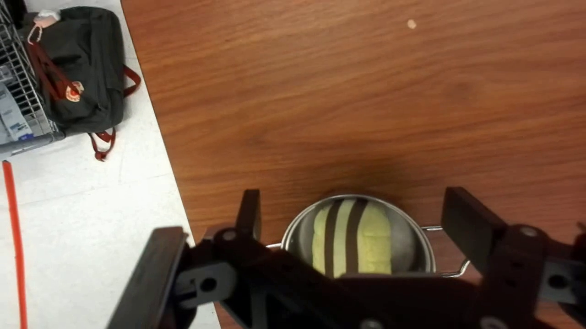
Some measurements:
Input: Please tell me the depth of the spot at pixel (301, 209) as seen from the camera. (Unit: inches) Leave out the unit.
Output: 10.0
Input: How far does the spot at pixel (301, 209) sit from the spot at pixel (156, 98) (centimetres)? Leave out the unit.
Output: 13.7
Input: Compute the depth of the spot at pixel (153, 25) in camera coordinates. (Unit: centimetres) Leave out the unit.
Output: 23.7
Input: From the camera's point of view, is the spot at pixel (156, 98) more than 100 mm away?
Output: Yes.
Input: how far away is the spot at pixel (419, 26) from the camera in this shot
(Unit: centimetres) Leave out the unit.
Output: 20.4
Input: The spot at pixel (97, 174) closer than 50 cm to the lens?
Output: No.
